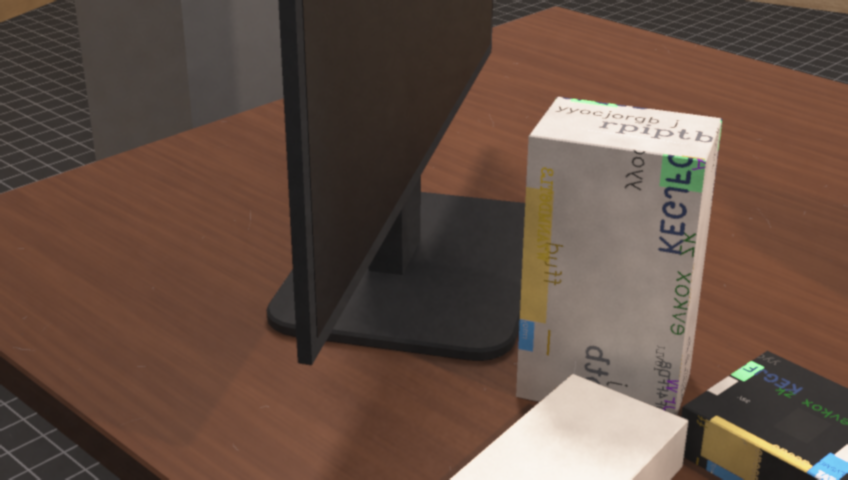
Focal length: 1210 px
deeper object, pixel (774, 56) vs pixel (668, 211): Pixel (774, 56).
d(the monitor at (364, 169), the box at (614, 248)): 14.7 cm.
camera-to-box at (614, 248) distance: 67.6 cm.
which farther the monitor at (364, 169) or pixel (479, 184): Pixel (479, 184).
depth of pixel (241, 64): 151.2 cm.
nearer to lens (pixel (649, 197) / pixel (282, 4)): Pixel (282, 4).
